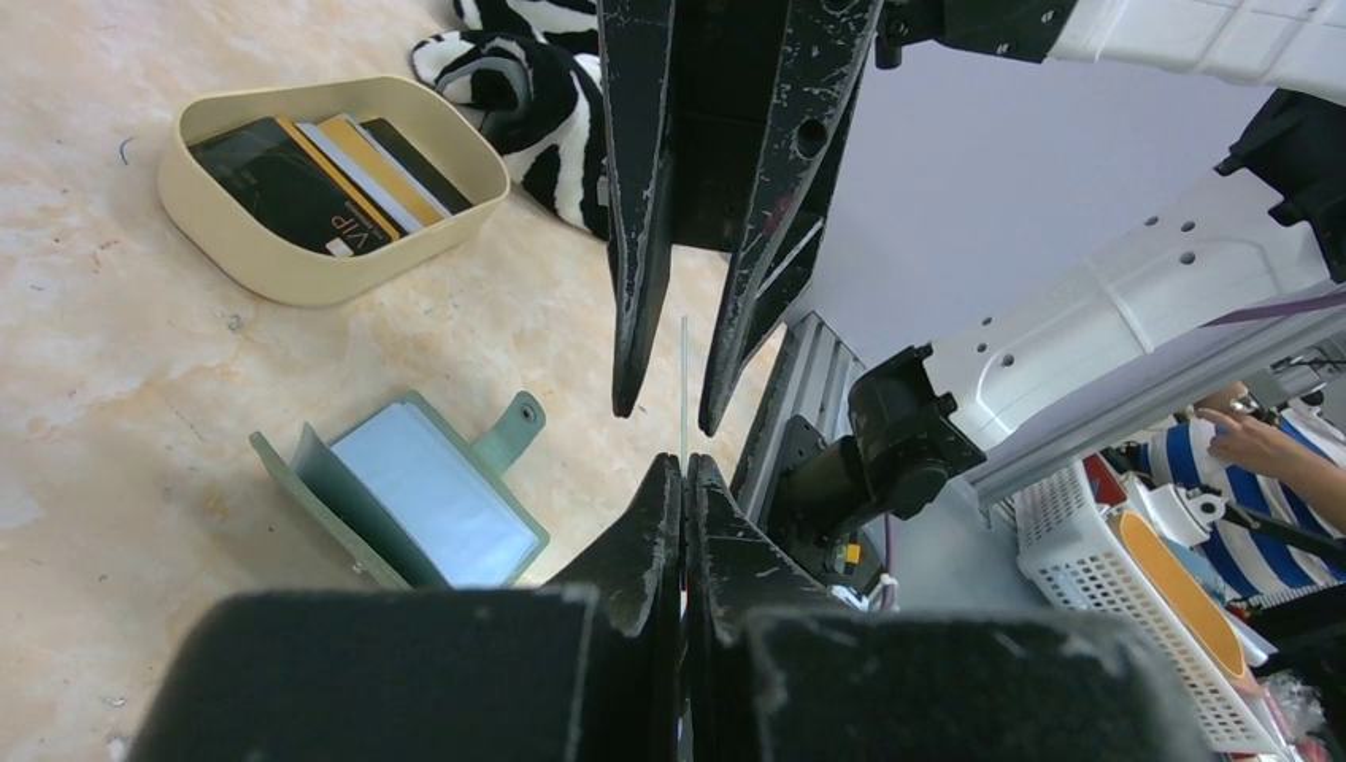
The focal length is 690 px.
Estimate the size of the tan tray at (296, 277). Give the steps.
Real span ≈ 19.1 cm
Edge pixels: (167, 211), (507, 174)
Span in the image = sqrt((507 - 167)^2 + (211 - 174)^2) = 342 px
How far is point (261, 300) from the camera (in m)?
0.319
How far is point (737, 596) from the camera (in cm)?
7.4
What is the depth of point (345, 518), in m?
0.280
